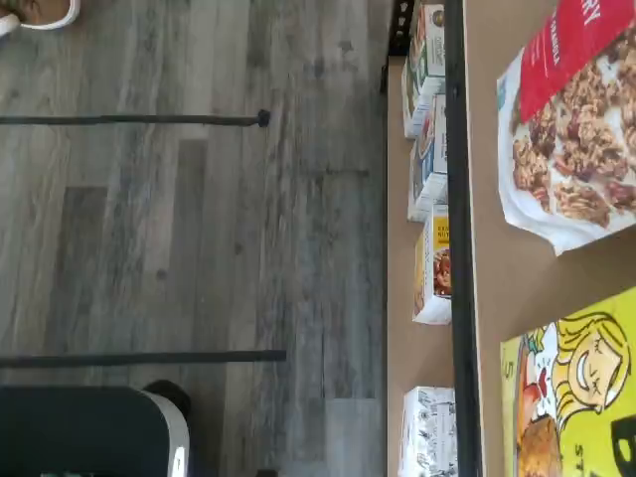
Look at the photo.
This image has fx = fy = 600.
Looking through the camera, the spot at pixel (377,218) is about 109 cm away.
The spot at pixel (361,190) is at a depth of 110 cm.
The distance from the spot at pixel (361,190) to the spot at pixel (87,53) is 62 cm.
In the real scene, the spot at pixel (377,218) and the spot at pixel (10,90) are separated by 77 cm, point to point.
The segment joining the spot at pixel (27,331) and the spot at pixel (113,182) has a length of 31 cm.
